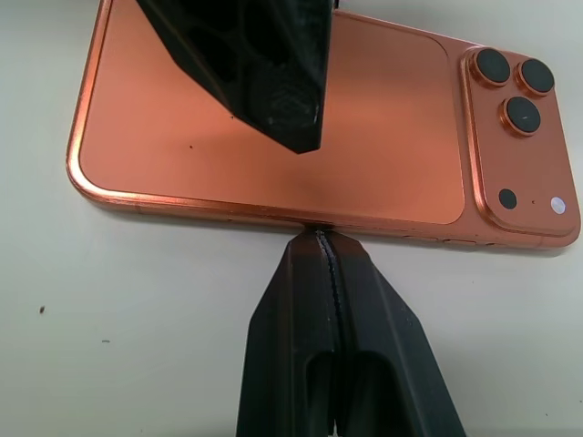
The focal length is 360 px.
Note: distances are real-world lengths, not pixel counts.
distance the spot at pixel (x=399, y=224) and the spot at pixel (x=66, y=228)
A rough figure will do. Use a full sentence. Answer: Measured in 3D, the distance from the spot at pixel (x=399, y=224) to the spot at pixel (x=66, y=228) is 9 cm.
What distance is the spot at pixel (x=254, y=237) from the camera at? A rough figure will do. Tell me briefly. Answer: The spot at pixel (x=254, y=237) sits 10 cm from the camera.
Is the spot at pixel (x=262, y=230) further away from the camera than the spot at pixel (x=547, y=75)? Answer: No.
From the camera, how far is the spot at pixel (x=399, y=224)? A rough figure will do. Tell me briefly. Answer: The depth of the spot at pixel (x=399, y=224) is 10 cm.
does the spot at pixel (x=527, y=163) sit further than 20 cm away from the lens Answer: No.
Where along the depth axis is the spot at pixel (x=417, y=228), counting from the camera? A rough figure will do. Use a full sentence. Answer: In this image, the depth of the spot at pixel (x=417, y=228) is roughly 10 cm.
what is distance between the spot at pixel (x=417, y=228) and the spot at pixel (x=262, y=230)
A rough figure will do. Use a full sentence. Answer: The 3D distance between the spot at pixel (x=417, y=228) and the spot at pixel (x=262, y=230) comes to 4 cm.
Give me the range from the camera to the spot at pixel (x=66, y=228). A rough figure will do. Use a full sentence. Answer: From the viewpoint of this photo, the spot at pixel (x=66, y=228) is 9 cm away.
